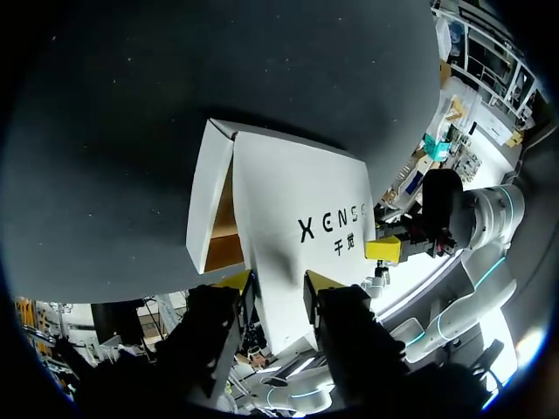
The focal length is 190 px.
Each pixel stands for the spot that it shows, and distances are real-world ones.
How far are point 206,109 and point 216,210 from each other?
0.239 ft

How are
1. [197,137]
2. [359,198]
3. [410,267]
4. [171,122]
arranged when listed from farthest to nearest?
[410,267] → [359,198] → [197,137] → [171,122]

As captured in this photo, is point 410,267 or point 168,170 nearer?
point 168,170

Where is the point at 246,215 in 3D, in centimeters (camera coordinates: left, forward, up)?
(2.0, 10.6, -0.6)

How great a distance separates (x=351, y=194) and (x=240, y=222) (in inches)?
5.51

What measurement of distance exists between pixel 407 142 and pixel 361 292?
1.624 feet

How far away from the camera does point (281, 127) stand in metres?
0.16

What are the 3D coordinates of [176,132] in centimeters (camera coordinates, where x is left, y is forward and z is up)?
(7.2, 10.6, 5.1)

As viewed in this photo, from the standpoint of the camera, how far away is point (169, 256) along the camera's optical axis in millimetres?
181

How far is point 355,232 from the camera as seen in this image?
20.5 centimetres

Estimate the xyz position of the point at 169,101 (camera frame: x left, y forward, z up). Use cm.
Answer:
(7.1, 8.8, 6.6)

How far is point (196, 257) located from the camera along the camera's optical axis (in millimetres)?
165

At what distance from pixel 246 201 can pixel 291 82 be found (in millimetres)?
106

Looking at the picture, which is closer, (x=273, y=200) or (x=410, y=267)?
(x=273, y=200)

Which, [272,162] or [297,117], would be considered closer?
[272,162]

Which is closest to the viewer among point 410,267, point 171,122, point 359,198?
point 171,122

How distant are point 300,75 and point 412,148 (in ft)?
1.81

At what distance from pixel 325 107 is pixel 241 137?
116 millimetres

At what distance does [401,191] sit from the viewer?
115.9 centimetres

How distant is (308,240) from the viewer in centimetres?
14.4

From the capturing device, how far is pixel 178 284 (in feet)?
0.75

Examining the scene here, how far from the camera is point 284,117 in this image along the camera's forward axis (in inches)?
5.92

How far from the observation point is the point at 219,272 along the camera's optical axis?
0.900 ft
